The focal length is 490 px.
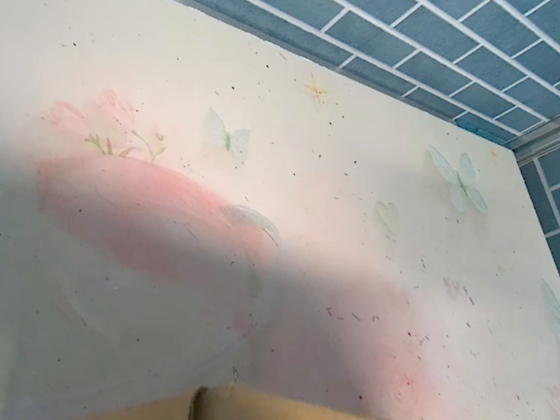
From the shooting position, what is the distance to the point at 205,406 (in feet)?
0.330

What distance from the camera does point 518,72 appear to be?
0.686 metres

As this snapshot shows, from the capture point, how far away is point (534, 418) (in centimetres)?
55.2

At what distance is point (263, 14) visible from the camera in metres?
0.494

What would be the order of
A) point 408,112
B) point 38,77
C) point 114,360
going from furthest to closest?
point 408,112 > point 38,77 > point 114,360

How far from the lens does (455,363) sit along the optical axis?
1.601 feet

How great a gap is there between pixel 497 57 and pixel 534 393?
371mm

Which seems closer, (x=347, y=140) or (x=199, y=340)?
(x=199, y=340)

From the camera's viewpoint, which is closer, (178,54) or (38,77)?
(38,77)

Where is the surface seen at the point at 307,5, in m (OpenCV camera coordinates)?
(0.023, -0.187, 0.498)

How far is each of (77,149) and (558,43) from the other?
1.973 feet

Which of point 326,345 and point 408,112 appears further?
point 408,112

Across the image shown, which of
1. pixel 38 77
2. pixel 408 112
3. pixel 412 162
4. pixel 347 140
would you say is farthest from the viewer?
pixel 408 112

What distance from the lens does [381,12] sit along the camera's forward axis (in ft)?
1.739

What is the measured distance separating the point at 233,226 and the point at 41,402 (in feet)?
0.562

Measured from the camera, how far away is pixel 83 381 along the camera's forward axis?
240 mm

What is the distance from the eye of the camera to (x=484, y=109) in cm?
76.6

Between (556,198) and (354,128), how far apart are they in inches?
19.23

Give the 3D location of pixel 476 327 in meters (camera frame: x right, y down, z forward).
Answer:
(0.202, 0.118, 0.541)

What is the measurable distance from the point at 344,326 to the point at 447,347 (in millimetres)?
147

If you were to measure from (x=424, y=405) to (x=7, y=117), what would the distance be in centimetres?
38.3

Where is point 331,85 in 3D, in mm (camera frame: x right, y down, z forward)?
(49, -118, 524)

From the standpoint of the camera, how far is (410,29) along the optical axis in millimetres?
562
